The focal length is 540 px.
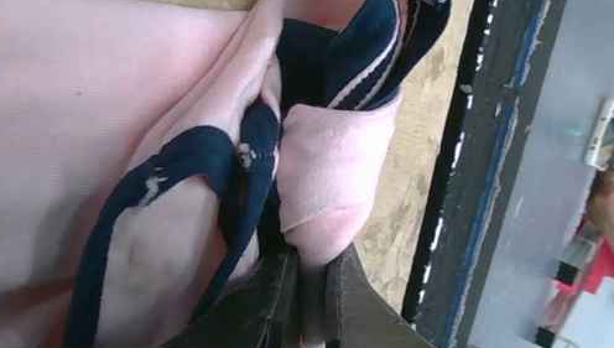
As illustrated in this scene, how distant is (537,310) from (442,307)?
0.45 metres

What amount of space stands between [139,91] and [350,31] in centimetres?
4.2

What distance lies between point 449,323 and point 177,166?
0.29 m

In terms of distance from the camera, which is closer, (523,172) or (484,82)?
(484,82)

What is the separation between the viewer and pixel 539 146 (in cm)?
37.9

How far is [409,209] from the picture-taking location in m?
0.24

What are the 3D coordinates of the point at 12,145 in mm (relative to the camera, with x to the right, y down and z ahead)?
(-47, -5, 89)

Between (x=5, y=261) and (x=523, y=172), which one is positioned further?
(x=523, y=172)

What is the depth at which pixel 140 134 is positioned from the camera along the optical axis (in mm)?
106

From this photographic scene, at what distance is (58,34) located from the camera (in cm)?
8.8

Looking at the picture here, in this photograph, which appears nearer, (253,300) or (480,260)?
(253,300)

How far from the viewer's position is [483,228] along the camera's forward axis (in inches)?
12.60

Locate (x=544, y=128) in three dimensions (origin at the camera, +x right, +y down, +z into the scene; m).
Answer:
(0.170, -0.033, 0.371)

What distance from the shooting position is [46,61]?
8.8 centimetres

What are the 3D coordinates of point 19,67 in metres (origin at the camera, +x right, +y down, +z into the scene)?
(-0.045, -0.017, 0.086)

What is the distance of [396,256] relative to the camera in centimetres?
24.4

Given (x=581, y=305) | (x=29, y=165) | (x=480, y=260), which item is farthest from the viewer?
(x=581, y=305)

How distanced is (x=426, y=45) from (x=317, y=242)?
0.05m

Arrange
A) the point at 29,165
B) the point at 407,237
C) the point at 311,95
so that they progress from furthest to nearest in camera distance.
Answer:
the point at 407,237 > the point at 311,95 > the point at 29,165

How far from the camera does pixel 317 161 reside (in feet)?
0.36

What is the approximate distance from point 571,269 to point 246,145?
2.437 ft

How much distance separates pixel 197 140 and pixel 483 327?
387 millimetres

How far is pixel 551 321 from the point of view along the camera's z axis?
30.66 inches
